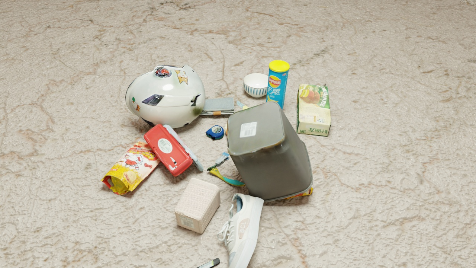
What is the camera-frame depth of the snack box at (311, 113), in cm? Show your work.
Edges: (314, 84), (313, 135)
Physical size parallel to the image plane ≈ 18.8 cm
Apparent size = sqrt((314 - 313)^2 + (135 - 84)^2) = 51 px
Focal length ≈ 340 px
Depth = focal length * physical size / apparent size = 340 * 18.8 / 51 = 125.3 cm
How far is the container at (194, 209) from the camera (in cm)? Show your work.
Edges: (209, 182), (185, 228)
Physical size parallel to the image plane ≈ 14.0 cm
Apparent size = sqrt((209 - 185)^2 + (228 - 182)^2) = 52 px
Depth = focal length * physical size / apparent size = 340 * 14.0 / 52 = 91.5 cm
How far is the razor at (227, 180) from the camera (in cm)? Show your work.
Edges: (209, 167), (240, 186)
Physical size parallel to the image plane ≈ 11.1 cm
Apparent size = sqrt((240 - 209)^2 + (186 - 167)^2) = 36 px
Depth = focal length * physical size / apparent size = 340 * 11.1 / 36 = 104.8 cm
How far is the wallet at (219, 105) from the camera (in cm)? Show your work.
Edges: (200, 114), (234, 112)
Physical size parallel to the image plane ≈ 13.0 cm
Apparent size = sqrt((234 - 200)^2 + (114 - 112)^2) = 34 px
Depth = focal length * physical size / apparent size = 340 * 13.0 / 34 = 130.0 cm
